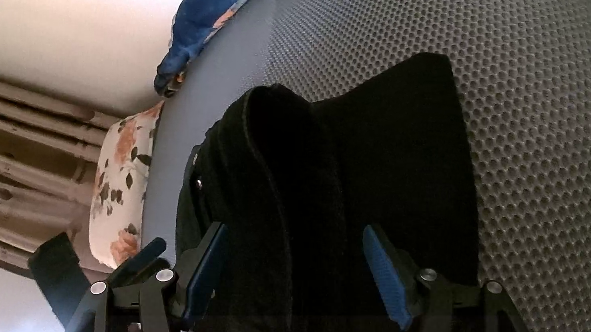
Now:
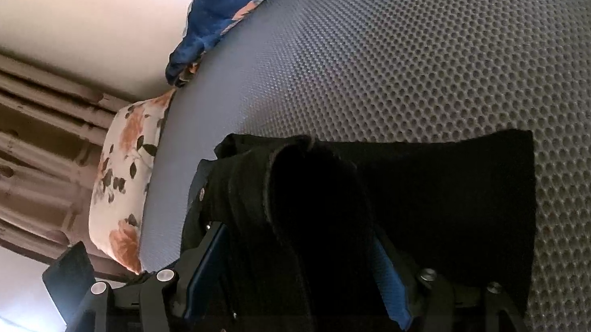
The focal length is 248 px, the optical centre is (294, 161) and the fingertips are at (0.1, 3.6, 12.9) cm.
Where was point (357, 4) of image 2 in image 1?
[319, 5]
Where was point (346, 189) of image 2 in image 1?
[311, 137]
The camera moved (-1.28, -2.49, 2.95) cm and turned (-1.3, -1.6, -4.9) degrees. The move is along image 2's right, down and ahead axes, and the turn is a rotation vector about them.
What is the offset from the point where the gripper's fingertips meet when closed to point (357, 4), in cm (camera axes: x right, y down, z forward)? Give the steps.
Same point in image 1: (319, 5)
Lens distortion: too large to triangulate
Estimated depth ≈ 18.5 cm
Right of the camera ≈ 5.7 cm
Down from the camera ≈ -14.2 cm
Offset = (right, down, depth) − fingertips = (5.7, -14.2, 18.5) − (0.1, 3.6, 12.9) = (5.6, -17.8, 5.6) cm
Would closing now pinch that exact spot? no
